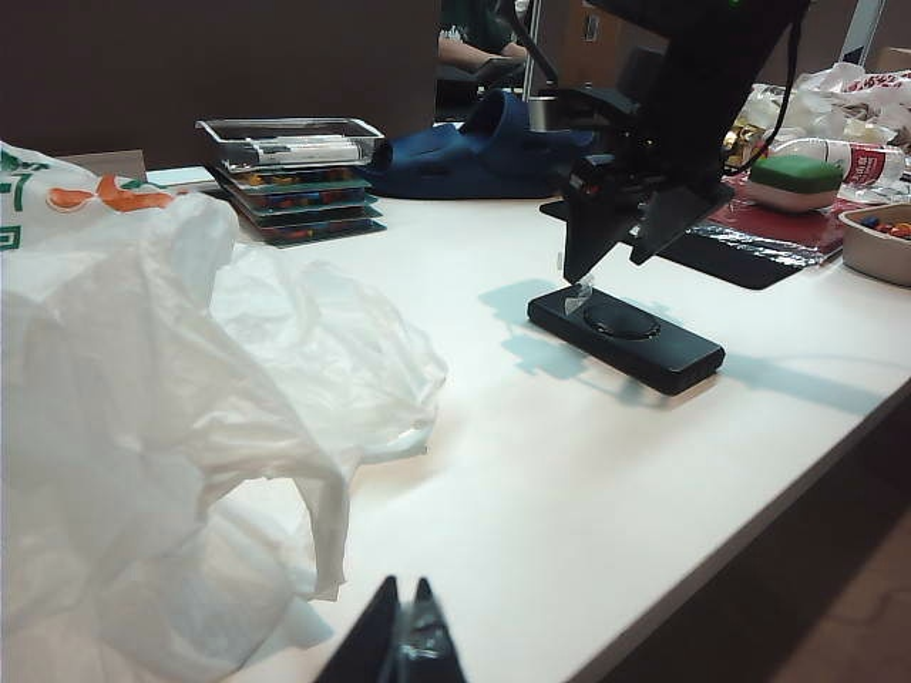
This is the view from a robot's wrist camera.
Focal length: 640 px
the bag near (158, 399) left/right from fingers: left by 3 in
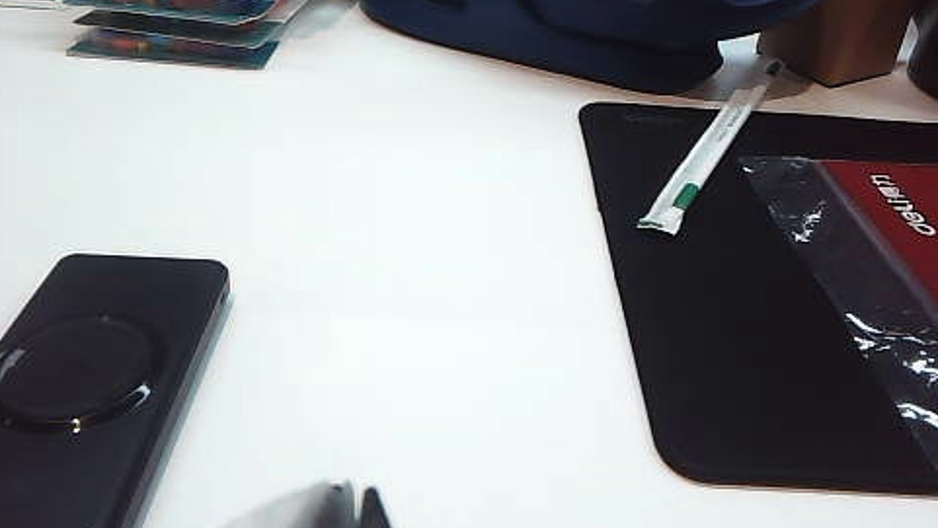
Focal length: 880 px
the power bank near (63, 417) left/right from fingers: left by 4 in
